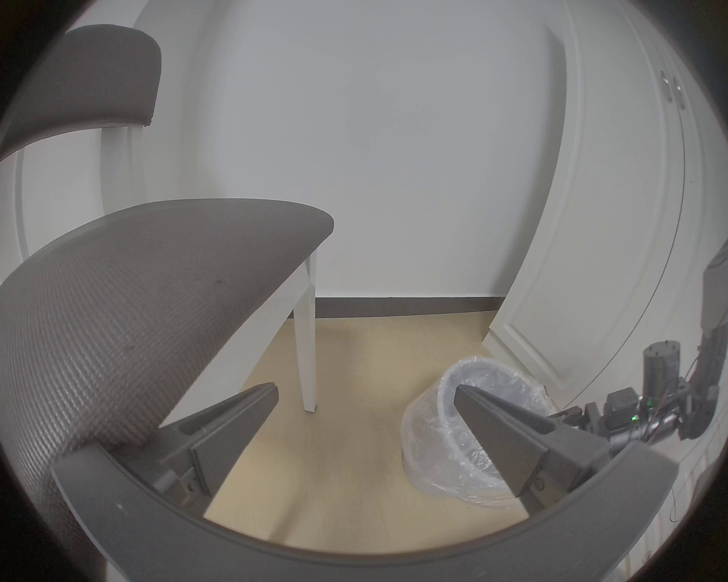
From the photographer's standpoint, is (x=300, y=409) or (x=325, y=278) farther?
(x=325, y=278)

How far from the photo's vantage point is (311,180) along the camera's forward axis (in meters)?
0.483

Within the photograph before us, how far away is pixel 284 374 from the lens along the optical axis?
0.510 m

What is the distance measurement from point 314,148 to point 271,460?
753 mm

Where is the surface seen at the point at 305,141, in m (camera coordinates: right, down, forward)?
(-0.155, -0.396, 0.427)

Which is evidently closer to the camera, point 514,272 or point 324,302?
point 324,302

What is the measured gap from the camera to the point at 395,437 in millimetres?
398

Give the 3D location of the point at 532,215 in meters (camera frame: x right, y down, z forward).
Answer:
(0.775, -0.351, 0.690)

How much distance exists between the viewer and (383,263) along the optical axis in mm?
663

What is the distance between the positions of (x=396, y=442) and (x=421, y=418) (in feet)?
0.561

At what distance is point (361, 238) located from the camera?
0.601 meters

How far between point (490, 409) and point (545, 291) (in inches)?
25.73

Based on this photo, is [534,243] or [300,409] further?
[534,243]

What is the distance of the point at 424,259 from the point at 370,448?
1.990 ft

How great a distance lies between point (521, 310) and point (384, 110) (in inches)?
29.67

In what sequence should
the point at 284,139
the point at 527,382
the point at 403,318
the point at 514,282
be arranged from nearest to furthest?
the point at 527,382
the point at 284,139
the point at 514,282
the point at 403,318

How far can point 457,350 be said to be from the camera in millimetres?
691

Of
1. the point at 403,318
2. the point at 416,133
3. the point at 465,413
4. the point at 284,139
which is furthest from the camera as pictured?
the point at 403,318

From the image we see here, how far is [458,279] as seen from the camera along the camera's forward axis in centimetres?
77.5

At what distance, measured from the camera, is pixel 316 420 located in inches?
16.32

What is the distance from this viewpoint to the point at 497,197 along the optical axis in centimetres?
61.9

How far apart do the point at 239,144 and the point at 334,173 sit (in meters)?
0.278

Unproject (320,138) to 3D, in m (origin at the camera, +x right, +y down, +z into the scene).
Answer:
(-0.115, -0.406, 0.431)
